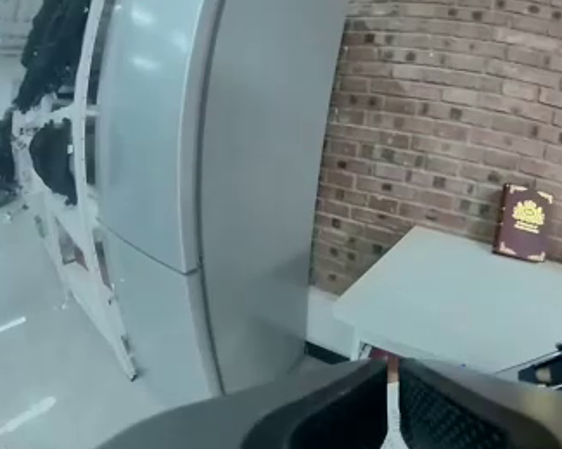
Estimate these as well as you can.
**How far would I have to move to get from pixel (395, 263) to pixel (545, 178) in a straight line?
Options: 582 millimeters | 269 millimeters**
582 millimeters

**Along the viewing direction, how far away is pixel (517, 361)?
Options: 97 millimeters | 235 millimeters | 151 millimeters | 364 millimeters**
235 millimeters

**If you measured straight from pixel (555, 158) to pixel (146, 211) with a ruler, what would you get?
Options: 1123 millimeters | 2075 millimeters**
1123 millimeters

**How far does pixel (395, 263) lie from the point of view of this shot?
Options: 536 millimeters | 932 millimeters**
536 millimeters

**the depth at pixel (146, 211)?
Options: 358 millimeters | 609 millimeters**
609 millimeters

